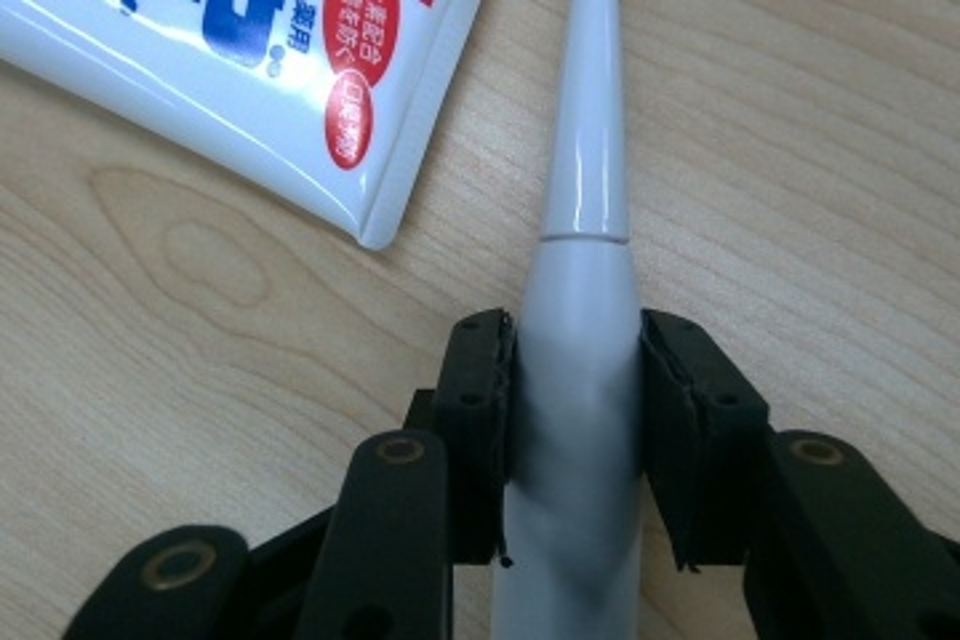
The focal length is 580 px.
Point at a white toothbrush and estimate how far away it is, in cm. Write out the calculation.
Pixel: (580, 268)
Edge pixels: (518, 318), (637, 324)
Apparent span = √((637 − 518)² + (324 − 318)²) = 119 px
Physical span ≈ 1.8 cm
Depth = focal length × physical span ÷ apparent span = 580 × 1.8 ÷ 119 = 8.8 cm
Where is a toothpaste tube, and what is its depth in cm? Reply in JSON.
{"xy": [265, 81], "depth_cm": 9.6}
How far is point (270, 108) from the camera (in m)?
0.097
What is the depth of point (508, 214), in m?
0.112
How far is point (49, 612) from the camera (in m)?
0.116
